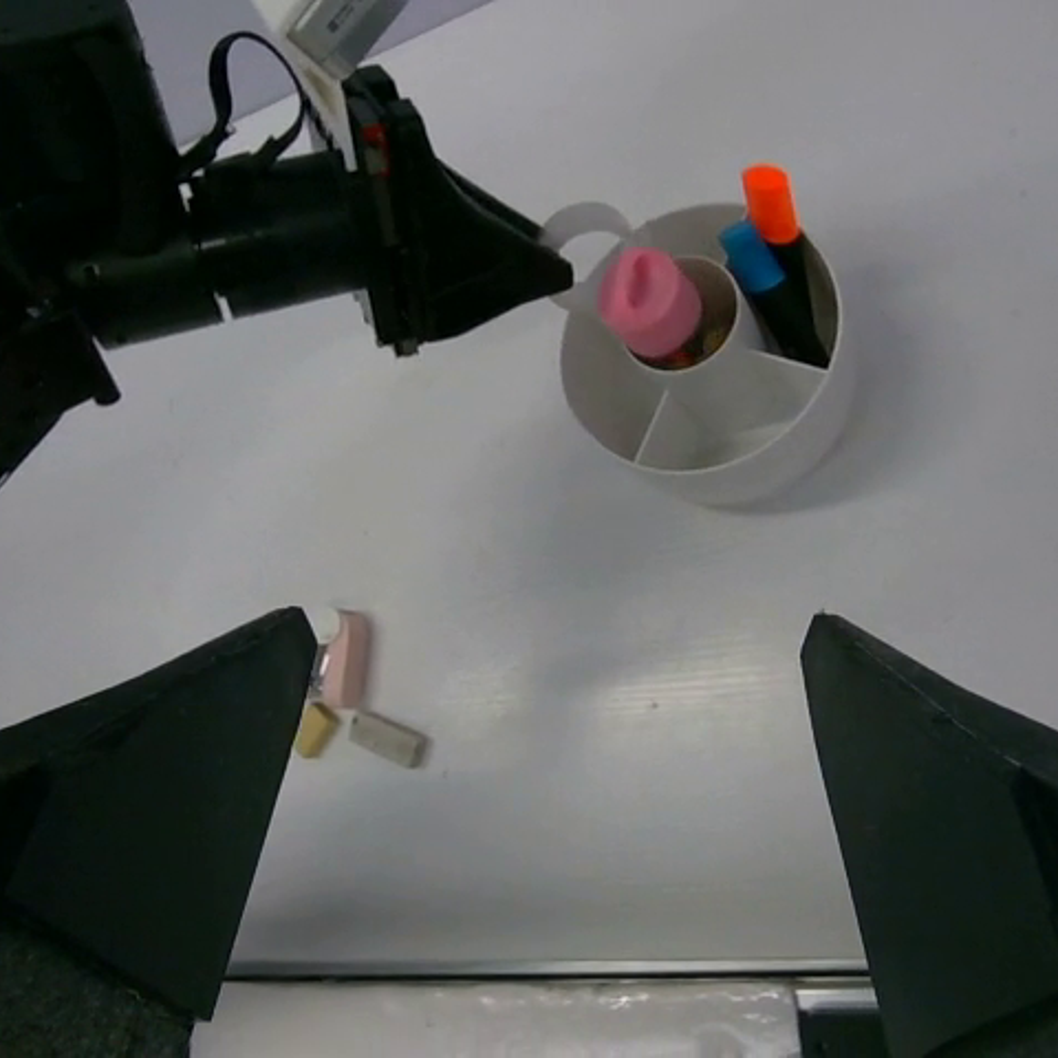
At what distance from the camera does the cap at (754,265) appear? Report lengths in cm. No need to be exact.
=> 42 centimeters.
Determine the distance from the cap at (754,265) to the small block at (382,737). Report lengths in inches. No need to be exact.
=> 15 inches.
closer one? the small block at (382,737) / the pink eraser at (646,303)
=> The pink eraser.
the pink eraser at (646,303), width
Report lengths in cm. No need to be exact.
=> 5 centimeters.
